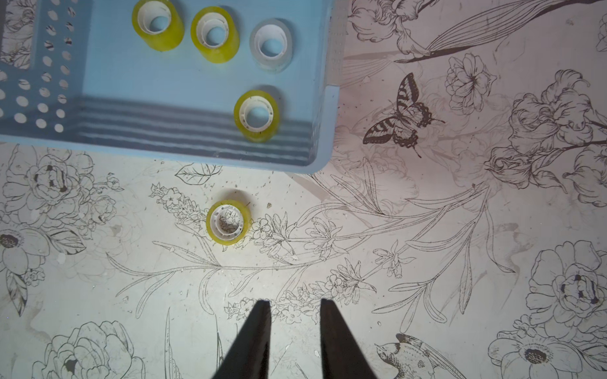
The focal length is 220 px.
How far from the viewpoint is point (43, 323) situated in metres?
0.243

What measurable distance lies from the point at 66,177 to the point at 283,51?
11.21 inches

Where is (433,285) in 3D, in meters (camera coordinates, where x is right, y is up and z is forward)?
(0.144, -0.100, 0.253)

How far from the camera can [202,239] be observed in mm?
249

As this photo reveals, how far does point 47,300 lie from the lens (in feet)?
0.800

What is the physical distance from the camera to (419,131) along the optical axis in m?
0.255

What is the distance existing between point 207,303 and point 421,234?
0.253 metres

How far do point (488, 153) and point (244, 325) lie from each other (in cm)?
30.2

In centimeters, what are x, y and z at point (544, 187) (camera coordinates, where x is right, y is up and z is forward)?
(26.8, 0.2, 25.7)

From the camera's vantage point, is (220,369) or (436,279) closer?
(220,369)

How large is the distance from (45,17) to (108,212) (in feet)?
0.618

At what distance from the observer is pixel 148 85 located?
0.249 meters

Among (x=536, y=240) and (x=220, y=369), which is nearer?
(x=220, y=369)

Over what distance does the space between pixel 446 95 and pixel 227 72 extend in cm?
25.1

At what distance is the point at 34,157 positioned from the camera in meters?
0.246

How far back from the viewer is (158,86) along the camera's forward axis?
0.249 meters

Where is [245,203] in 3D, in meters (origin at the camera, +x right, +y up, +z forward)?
(-0.068, -0.014, 0.251)

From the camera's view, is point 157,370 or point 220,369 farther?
point 157,370

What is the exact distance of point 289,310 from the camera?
0.818ft

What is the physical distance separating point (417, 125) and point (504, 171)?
109 millimetres

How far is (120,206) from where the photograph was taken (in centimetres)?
24.8
